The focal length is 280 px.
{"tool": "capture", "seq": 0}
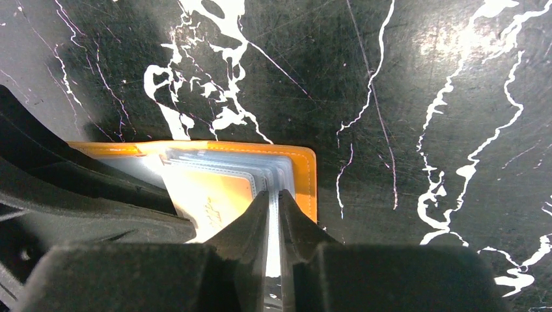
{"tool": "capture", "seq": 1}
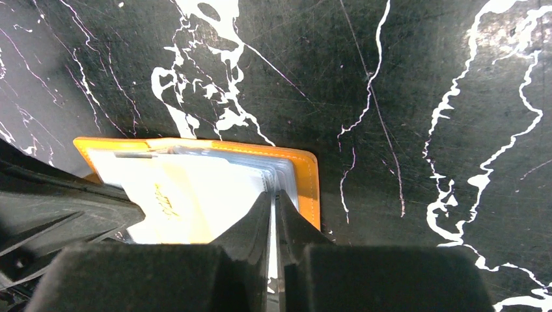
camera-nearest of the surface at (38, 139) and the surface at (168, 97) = the surface at (168, 97)
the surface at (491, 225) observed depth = 12.6 centimeters
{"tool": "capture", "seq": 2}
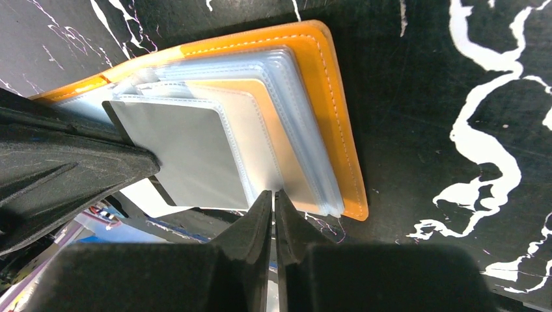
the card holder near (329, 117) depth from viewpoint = 9.9 centimeters
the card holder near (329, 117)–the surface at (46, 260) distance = 42.0 centimeters
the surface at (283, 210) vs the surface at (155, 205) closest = the surface at (283, 210)
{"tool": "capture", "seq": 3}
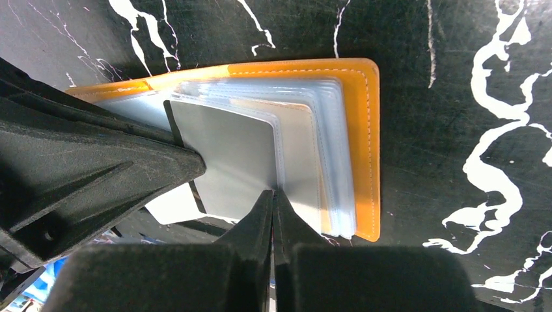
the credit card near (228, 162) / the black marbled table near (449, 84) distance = 9.7 centimeters
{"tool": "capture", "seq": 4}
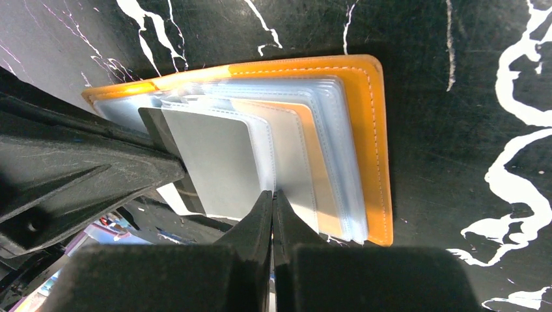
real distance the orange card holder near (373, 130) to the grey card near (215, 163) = 8.0 centimeters
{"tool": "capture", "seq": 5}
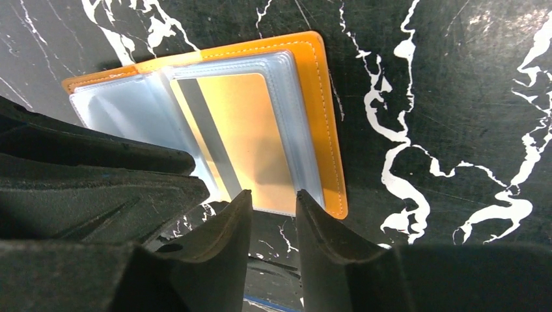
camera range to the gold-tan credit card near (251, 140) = 14.2 centimeters
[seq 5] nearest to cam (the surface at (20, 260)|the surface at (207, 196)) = the surface at (20, 260)
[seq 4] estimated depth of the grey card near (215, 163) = 14.3 centimeters
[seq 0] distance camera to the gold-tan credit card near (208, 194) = 15.6 centimeters
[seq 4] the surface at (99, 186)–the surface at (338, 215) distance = 11.8 centimeters
